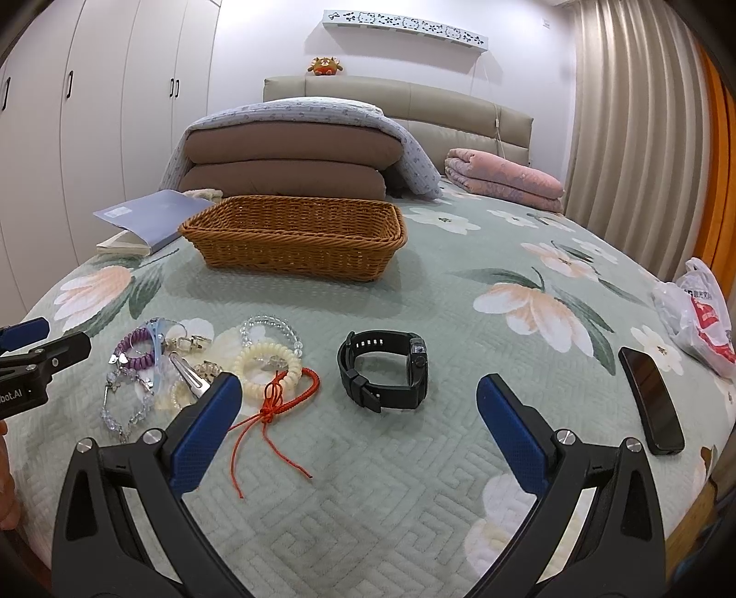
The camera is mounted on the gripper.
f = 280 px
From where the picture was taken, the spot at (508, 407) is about 8.0 cm away.
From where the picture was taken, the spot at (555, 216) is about 119.0 cm away.
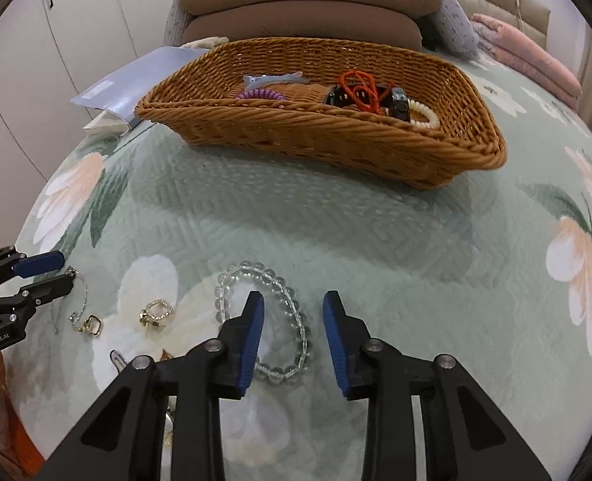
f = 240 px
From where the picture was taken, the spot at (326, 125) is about 11.7 cm away.
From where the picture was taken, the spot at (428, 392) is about 6.2 cm away.
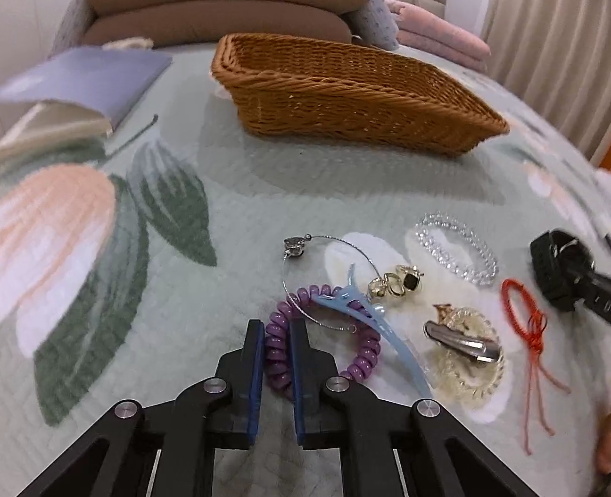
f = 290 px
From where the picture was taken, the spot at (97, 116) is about 20.4 cm away.
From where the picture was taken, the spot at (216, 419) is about 6.3 cm away.
